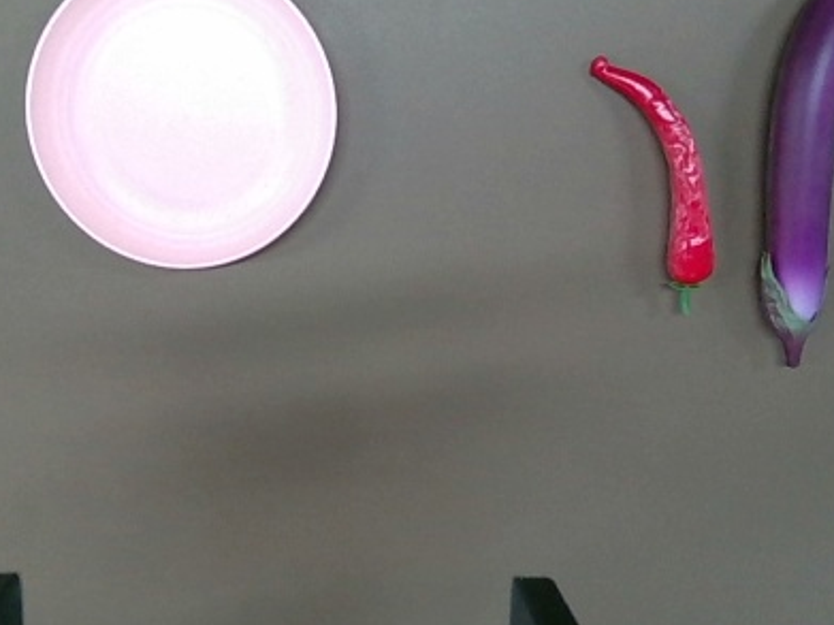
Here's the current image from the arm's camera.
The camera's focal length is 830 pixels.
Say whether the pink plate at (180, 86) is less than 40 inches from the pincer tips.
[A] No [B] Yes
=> B
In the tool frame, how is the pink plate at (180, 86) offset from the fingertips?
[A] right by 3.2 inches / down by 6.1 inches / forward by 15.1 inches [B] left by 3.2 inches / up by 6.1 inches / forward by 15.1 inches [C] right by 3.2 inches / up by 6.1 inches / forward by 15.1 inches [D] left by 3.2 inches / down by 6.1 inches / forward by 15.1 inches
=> B
